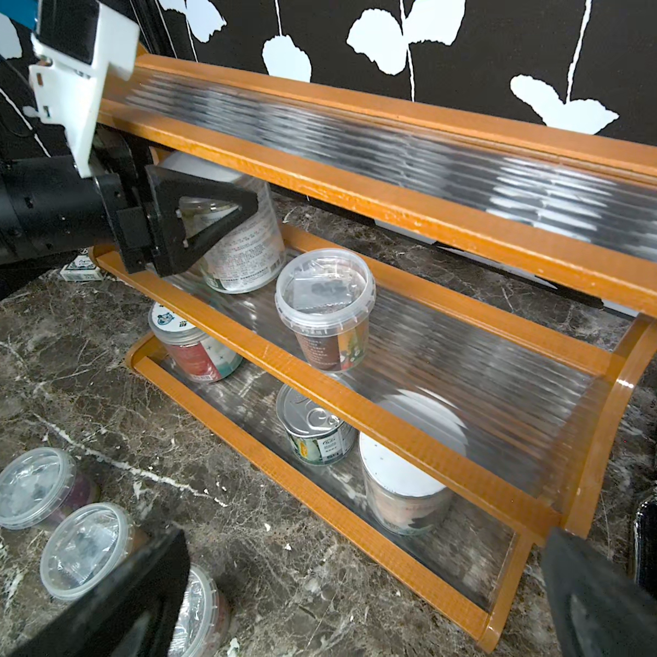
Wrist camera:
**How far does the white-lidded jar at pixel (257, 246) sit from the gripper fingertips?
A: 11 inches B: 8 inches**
A

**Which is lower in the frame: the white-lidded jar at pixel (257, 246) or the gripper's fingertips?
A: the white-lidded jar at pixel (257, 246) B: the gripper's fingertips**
B

